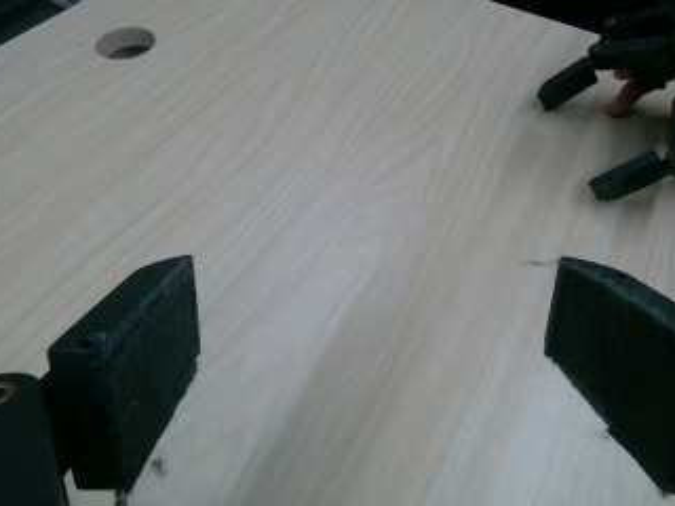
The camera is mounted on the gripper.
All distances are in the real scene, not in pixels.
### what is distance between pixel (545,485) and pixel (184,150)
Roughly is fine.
Approximately 0.29 meters.

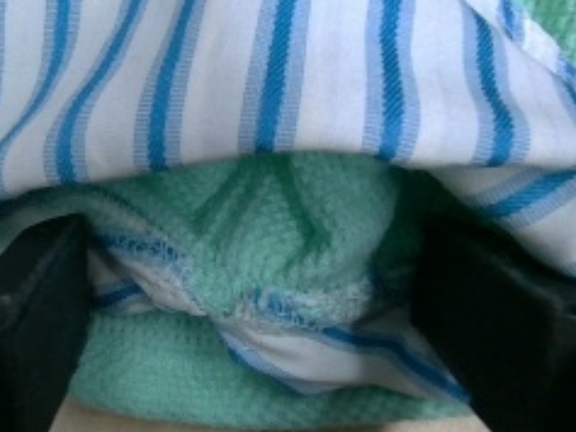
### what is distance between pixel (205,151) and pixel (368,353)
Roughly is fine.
Approximately 0.05 meters.

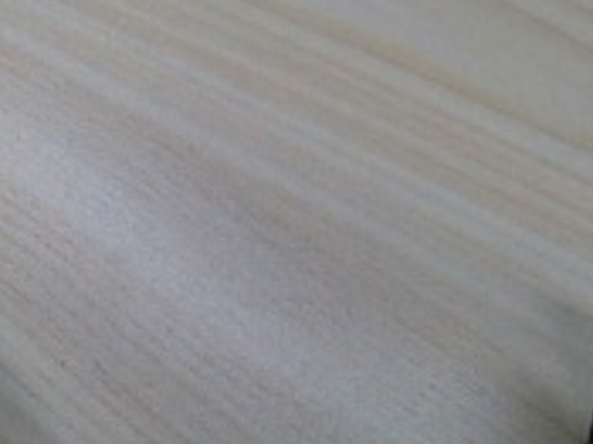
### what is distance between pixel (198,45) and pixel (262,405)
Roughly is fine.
Approximately 0.07 meters.

